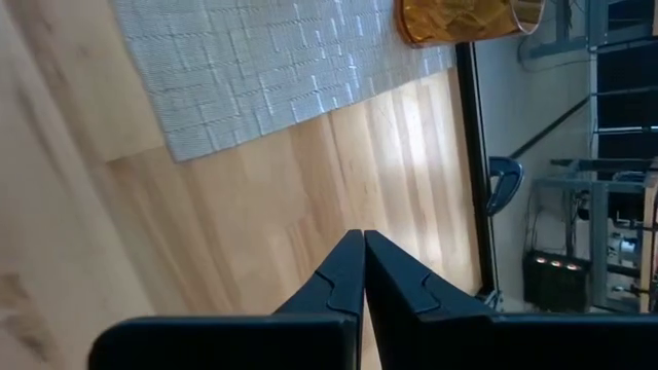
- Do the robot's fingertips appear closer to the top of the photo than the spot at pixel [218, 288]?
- yes
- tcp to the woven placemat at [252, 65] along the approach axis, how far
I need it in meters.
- around 0.163 metres
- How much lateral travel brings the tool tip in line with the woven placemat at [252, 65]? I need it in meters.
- left by 0.071 metres
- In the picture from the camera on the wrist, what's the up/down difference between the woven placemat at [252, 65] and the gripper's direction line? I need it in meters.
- up by 0.053 metres
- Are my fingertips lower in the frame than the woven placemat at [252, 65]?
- yes
